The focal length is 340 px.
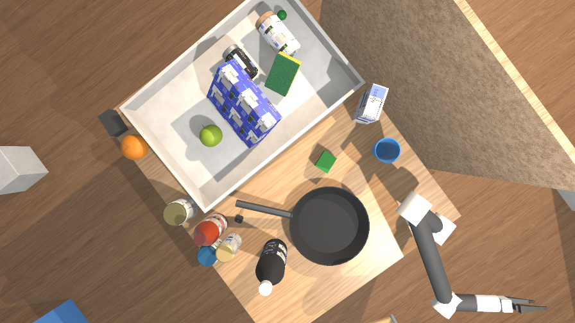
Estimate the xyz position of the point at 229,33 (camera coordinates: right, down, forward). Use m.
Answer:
(-0.179, -0.396, 1.062)

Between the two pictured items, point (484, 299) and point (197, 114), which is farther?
point (197, 114)

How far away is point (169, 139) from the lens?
1082mm

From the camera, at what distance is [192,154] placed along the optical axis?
1.08m

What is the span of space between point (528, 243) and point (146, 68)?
237.4cm

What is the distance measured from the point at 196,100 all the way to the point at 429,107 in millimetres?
813

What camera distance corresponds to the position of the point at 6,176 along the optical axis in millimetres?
1810

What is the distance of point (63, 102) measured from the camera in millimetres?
2008

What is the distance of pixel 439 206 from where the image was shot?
1.06m

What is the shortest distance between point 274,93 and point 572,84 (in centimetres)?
181.1

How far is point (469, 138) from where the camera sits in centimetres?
112.5

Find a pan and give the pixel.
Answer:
[324, 224]

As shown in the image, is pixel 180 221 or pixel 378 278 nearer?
pixel 180 221

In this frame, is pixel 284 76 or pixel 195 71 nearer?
pixel 284 76

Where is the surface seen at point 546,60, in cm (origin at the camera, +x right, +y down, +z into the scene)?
(141.9, -55.4, 189.0)

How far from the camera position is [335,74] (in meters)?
1.05

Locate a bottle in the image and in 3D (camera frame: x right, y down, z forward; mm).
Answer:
(210, 229), at (-208, 185, 935)

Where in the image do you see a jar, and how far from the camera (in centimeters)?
(208, 254), 99.4 centimeters

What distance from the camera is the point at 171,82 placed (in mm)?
1075

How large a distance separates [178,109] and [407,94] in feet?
2.81
